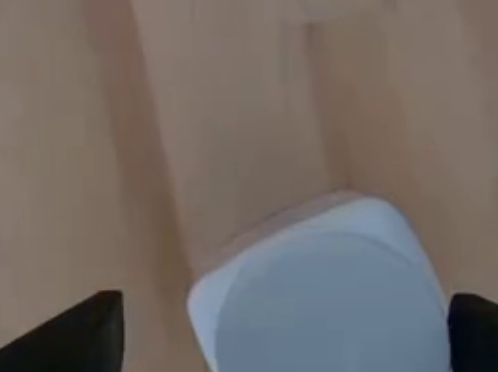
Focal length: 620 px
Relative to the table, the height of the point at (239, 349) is 8 centimetres.
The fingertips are 8 centimetres off the table.
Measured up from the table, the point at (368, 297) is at 8 centimetres.
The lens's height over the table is 18 centimetres.
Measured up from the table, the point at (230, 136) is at 0 centimetres.
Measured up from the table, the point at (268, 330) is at 8 centimetres.
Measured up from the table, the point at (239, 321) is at 8 centimetres.
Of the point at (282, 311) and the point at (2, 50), the point at (282, 311) is higher.
